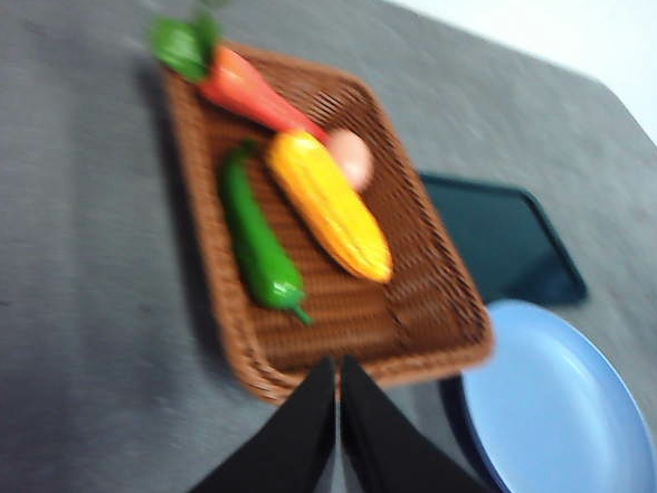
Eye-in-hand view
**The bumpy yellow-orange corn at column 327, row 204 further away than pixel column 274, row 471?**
Yes.

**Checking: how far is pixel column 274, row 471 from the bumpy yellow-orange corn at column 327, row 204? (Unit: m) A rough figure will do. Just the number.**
0.30

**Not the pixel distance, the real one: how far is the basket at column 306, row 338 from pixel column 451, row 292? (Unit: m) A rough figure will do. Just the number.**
0.11

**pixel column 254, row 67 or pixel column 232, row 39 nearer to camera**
pixel column 254, row 67

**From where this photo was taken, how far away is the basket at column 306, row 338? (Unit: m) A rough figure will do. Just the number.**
0.35

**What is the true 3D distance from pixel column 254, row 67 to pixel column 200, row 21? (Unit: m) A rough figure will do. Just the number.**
0.06

